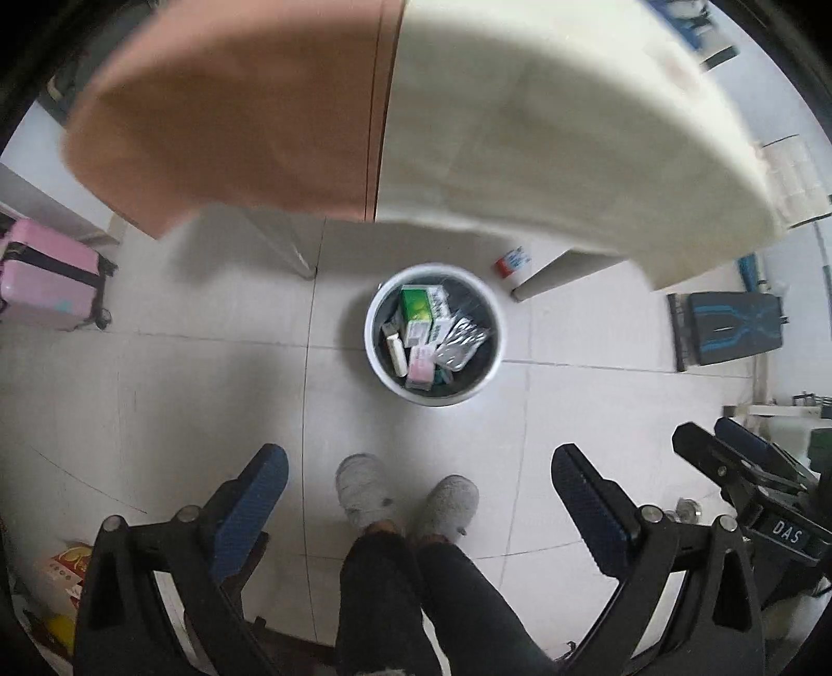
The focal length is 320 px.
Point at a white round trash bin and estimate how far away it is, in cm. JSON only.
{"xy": [472, 299], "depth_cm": 58.5}
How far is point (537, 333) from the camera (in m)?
0.843
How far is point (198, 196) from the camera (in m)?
0.255
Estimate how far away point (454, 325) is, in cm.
58.9
